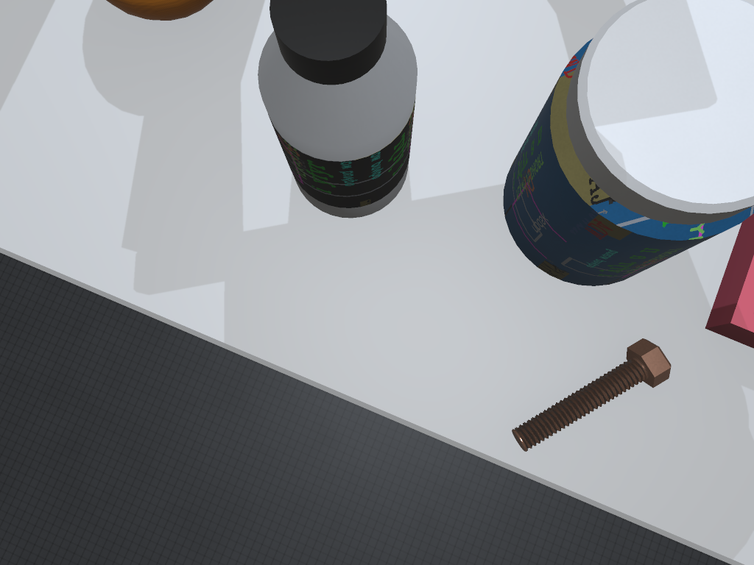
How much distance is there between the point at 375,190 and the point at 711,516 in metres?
0.18

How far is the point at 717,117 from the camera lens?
17.2cm

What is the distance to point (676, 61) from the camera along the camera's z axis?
17.4 centimetres

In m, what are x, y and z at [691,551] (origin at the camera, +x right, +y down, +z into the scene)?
(0.435, 0.372, 0.910)

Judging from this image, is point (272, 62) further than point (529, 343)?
No

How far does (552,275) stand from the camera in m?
0.26

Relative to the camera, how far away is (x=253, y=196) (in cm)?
27.7

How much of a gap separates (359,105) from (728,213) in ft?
0.34

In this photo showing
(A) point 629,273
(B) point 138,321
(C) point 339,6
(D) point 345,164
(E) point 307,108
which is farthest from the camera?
(B) point 138,321

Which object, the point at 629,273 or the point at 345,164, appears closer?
the point at 345,164

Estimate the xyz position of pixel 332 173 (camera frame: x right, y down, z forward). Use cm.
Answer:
(-1.5, -3.6, 22.1)

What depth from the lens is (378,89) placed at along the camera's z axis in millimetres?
187

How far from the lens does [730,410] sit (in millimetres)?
260

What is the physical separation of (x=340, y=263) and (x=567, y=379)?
0.10m

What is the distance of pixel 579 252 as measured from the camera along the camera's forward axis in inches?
8.78

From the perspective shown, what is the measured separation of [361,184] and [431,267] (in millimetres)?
55

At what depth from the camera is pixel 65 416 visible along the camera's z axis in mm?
952
